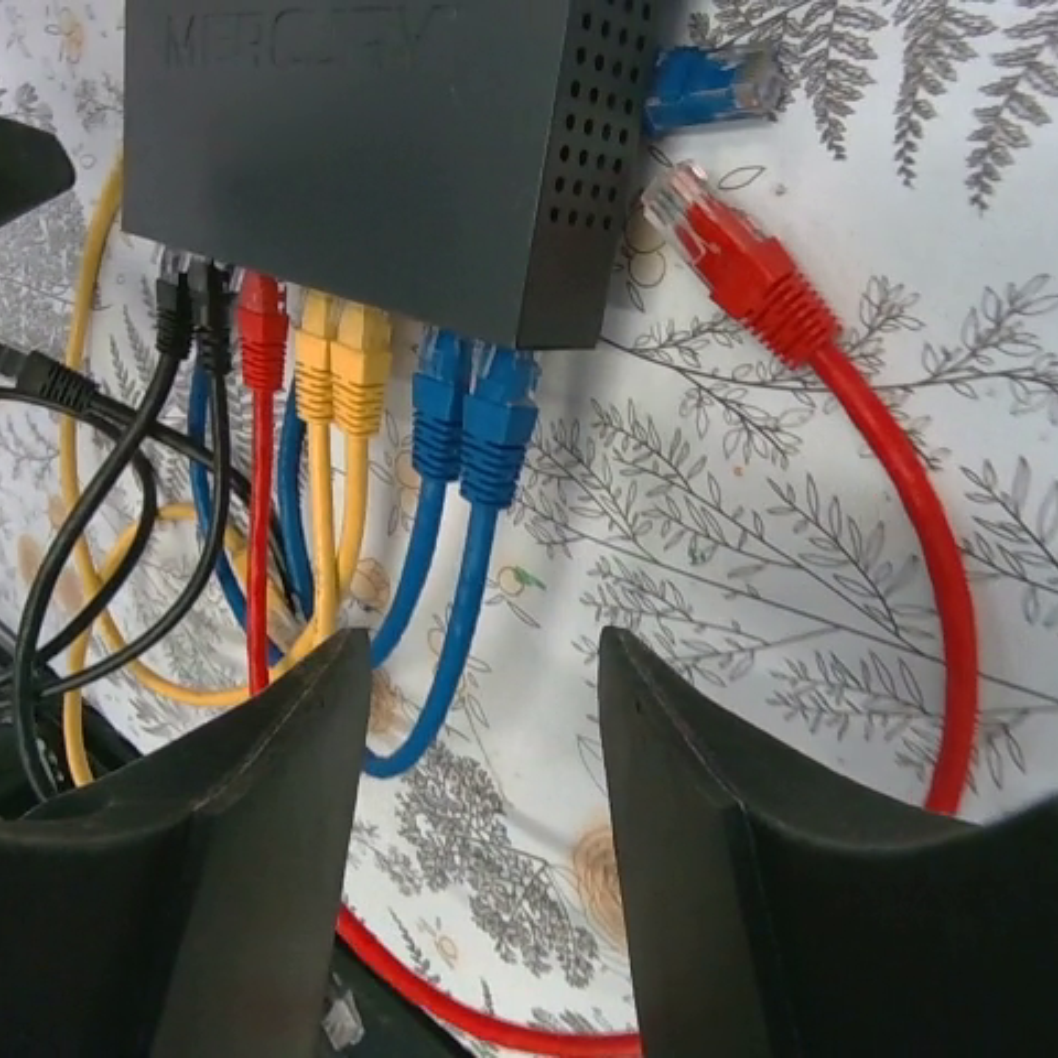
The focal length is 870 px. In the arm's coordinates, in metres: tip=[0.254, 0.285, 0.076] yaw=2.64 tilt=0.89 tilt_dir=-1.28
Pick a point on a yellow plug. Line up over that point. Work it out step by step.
Yellow plug: at (364, 329)
Going straight down, the gripper lands at: (670, 563)
Offset right in the picture: about -0.065 m
Offset up in the picture: about 0.050 m
Picture right, in the arm's axes = (cos(yaw), sin(yaw)) = (cos(2.64), sin(2.64)) = (-0.877, 0.481)
Picture up, in the arm's axes = (-sin(yaw), cos(yaw)) = (-0.481, -0.877)
Move = offset right * picture right + offset up * picture up = -0.065 * (-0.877, 0.481) + 0.050 * (-0.481, -0.877) = (0.033, -0.075) m
Goal = tip + move = (0.254, 0.285) + (0.033, -0.075) = (0.287, 0.210) m
Length of the move = sqrt(0.033^2 + (-0.075)^2) = 0.082 m
Lined up before the move (within 0.02 m)? 0.082 >= 0.02, so no
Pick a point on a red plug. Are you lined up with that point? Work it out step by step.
Red plug: at (750, 276)
Going straight down, the gripper lands at: (670, 563)
Offset right in the picture: about 0.018 m
Offset up in the picture: about 0.061 m
Picture right, in the arm's axes = (cos(yaw), sin(yaw)) = (cos(2.64), sin(2.64)) = (-0.877, 0.481)
Picture up, in the arm's axes = (-sin(yaw), cos(yaw)) = (-0.481, -0.877)
Move = offset right * picture right + offset up * picture up = 0.018 * (-0.877, 0.481) + 0.061 * (-0.481, -0.877) = (-0.045, -0.045) m
Goal = tip + move = (0.254, 0.285) + (-0.045, -0.045) = (0.209, 0.240) m
Length of the move = sqrt((-0.045)^2 + (-0.045)^2) = 0.064 m
Lined up (within 0.02 m)? 0.064 >= 0.02, so no
